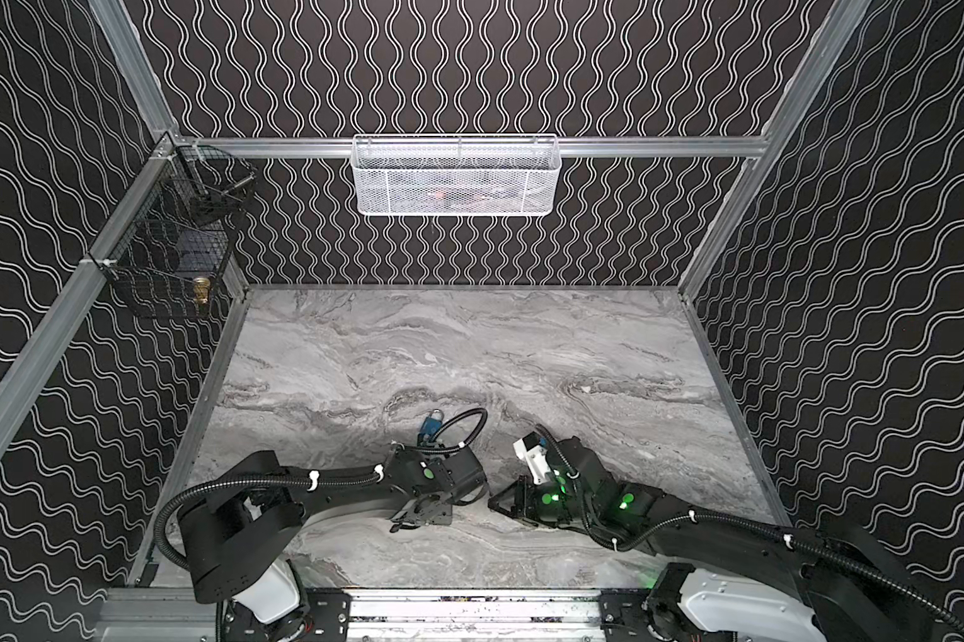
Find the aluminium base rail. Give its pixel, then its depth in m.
(338, 620), 0.752 m
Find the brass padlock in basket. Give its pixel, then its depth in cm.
(201, 284), 82.8 cm
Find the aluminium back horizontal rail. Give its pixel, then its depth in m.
(750, 145), 0.936 m
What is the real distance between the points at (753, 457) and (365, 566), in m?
0.820
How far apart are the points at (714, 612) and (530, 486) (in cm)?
27.4
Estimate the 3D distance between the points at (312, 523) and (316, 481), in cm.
4.4
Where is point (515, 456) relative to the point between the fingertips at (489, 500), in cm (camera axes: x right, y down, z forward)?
4.3, -8.0, -1.3
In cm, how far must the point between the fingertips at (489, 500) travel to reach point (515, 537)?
9.7
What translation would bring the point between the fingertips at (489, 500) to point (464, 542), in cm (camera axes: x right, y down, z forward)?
-4.1, 8.4, 2.8
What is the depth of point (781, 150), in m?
0.927
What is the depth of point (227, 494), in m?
0.484
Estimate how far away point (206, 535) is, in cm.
45.3
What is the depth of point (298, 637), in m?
0.737
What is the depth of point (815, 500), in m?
0.829
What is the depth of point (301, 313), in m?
1.174
